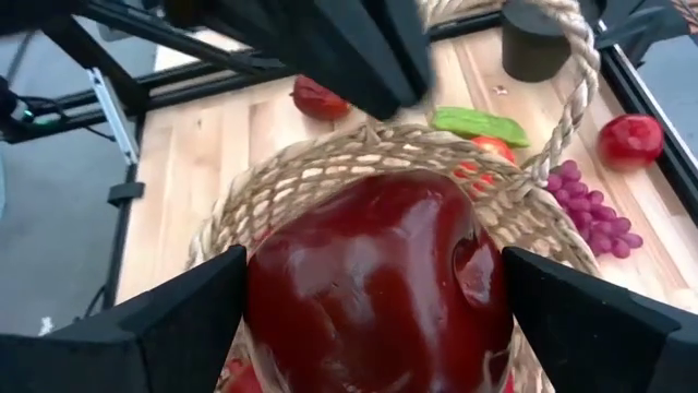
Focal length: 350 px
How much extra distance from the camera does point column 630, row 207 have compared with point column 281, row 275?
approximately 32.5 centimetres

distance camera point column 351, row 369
approximately 7.7 centimetres

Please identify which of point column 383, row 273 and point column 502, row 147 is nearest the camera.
point column 383, row 273

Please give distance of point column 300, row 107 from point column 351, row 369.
approximately 48.0 centimetres

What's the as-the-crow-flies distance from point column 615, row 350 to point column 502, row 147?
approximately 40.0 centimetres

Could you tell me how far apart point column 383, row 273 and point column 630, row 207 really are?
approximately 46.8 centimetres

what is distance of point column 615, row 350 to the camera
approximately 6.7 centimetres

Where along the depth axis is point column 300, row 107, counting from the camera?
approximately 52.0 centimetres

